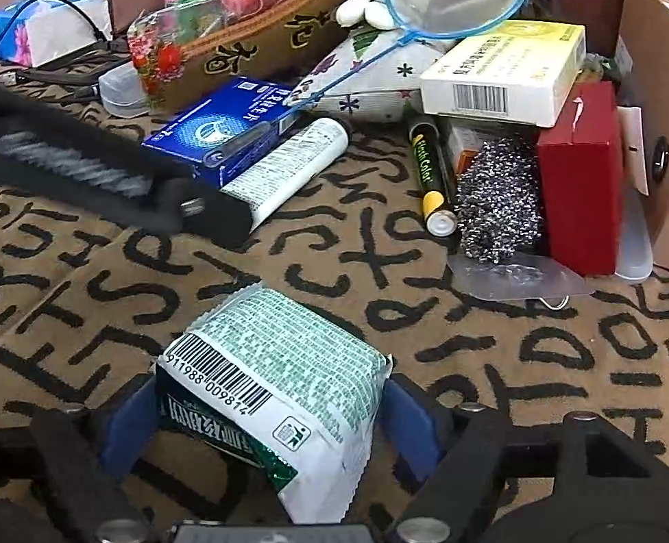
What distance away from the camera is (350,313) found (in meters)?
0.20

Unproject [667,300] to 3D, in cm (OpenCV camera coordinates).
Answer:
(17.0, 1.5, 22.0)

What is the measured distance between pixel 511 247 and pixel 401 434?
133 millimetres

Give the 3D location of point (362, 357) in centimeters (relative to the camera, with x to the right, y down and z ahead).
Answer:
(0.8, 2.3, 13.6)

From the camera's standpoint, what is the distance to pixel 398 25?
30.3 cm

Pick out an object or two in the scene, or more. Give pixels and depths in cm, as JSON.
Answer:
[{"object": "green-and-white packet", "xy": [281, 363], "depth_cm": 12.7}]

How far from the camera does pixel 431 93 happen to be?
23.8cm

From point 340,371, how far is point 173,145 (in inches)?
7.94

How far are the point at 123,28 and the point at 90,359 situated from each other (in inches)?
18.91

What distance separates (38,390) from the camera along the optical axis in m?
0.16

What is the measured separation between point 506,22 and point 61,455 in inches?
13.06

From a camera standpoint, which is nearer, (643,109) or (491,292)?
(491,292)

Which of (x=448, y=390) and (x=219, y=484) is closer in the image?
(x=219, y=484)

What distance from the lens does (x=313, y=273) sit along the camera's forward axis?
221 millimetres

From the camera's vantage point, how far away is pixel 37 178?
0.299ft

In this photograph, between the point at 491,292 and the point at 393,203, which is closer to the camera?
the point at 491,292

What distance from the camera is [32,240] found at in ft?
0.75

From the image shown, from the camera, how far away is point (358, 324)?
20.1 cm
